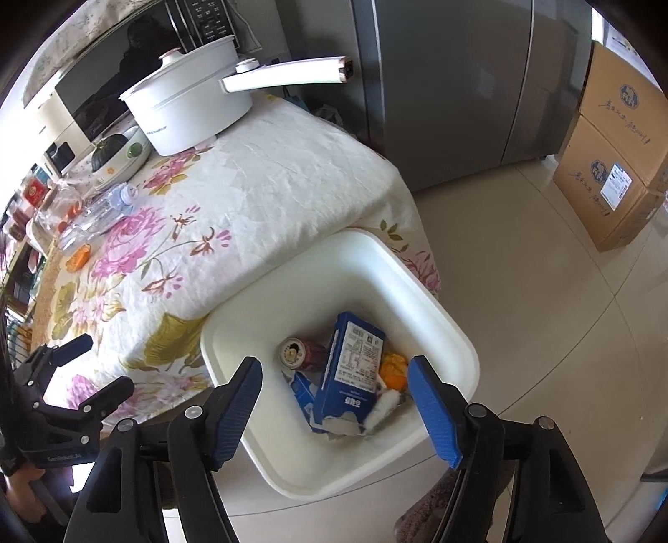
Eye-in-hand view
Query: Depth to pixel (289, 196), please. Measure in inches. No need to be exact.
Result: I'd say 10 in.
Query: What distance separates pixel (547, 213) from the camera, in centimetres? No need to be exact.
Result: That's 55 cm.
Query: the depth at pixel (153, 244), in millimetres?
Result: Roughly 260 mm.
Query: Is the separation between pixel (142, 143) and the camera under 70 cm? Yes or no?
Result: Yes
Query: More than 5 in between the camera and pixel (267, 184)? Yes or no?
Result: Yes
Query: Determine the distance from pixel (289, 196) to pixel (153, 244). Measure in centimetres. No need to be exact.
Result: My estimate is 19 cm.
